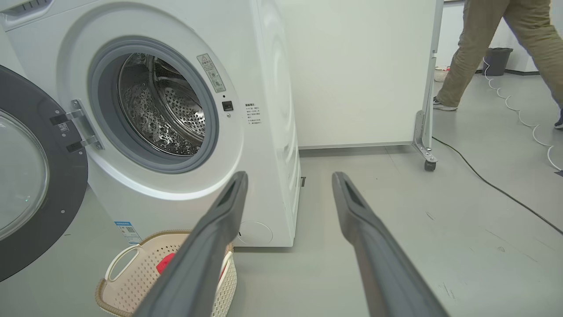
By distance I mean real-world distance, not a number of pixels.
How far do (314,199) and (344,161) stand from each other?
0.33 meters

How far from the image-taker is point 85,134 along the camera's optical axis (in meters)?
0.53

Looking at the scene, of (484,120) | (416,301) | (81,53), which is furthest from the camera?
(484,120)

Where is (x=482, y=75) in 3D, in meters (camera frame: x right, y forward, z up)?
(2.256, 2.244, 1.069)

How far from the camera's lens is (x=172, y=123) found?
630 millimetres

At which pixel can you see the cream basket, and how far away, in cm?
(132, 273), 54.1 cm

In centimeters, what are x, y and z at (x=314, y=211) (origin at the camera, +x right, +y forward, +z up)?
(13.7, 80.3, -14.2)

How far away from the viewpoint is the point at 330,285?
548 millimetres

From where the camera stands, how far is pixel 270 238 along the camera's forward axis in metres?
0.63

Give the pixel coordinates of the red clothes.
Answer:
(165, 263)

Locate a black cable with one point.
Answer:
[497,188]

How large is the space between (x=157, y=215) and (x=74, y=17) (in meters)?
0.49

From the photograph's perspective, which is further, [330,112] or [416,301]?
[330,112]

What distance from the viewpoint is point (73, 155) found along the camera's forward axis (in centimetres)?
50.2

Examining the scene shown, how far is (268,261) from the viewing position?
0.64 m

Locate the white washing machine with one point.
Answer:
(264, 132)

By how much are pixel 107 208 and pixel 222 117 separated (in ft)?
1.64

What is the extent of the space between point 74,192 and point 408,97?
120.1cm

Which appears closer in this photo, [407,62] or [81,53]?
[81,53]

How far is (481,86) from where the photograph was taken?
1899 mm

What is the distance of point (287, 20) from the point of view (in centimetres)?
84.4
